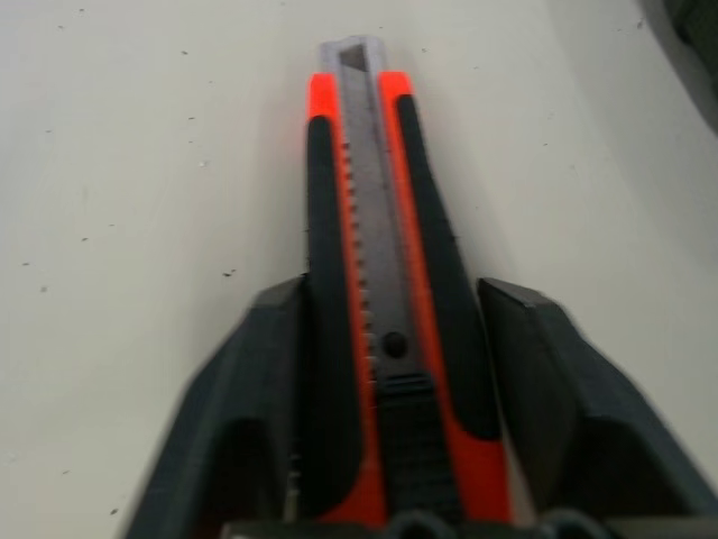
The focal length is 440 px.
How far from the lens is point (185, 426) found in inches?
2.43

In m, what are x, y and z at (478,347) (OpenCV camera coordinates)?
(0.023, 0.014, 0.084)

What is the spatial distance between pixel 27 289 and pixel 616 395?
118mm

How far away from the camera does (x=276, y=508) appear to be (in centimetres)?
6.8

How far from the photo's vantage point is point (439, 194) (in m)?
0.101

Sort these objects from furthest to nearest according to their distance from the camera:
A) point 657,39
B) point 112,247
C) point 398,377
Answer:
point 657,39 > point 112,247 > point 398,377

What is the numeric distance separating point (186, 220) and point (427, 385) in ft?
0.223

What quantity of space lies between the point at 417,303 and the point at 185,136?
3.00 inches

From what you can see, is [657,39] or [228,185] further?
[657,39]

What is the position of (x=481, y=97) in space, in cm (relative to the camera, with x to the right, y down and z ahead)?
(3.4, -4.9, 12.4)

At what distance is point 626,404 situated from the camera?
6.2cm

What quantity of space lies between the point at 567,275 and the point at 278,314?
0.065 m

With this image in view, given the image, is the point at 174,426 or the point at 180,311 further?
the point at 180,311

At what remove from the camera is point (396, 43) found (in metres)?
0.132

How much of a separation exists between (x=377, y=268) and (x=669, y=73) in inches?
4.53

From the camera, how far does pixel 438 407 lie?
0.080 metres

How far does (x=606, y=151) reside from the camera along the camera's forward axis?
4.62 inches

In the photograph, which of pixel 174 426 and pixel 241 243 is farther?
pixel 241 243

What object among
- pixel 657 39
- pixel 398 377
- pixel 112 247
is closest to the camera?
pixel 398 377

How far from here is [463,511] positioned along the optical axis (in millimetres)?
72

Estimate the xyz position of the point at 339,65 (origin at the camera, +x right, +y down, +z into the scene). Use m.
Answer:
(-0.005, -0.058, 0.124)

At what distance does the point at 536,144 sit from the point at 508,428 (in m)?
0.075

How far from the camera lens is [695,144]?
0.392 feet
